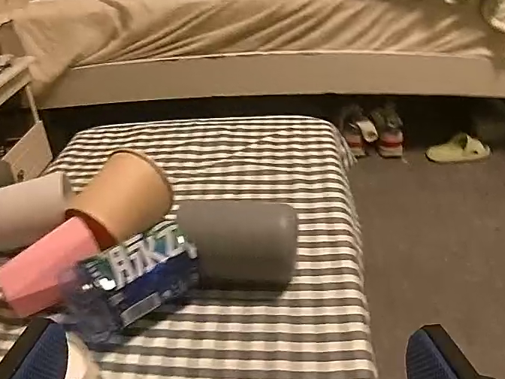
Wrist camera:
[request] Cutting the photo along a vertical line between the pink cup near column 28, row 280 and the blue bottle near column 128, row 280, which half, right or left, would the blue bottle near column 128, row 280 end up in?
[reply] right
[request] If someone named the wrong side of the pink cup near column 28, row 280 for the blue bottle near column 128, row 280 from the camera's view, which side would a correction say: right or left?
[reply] right
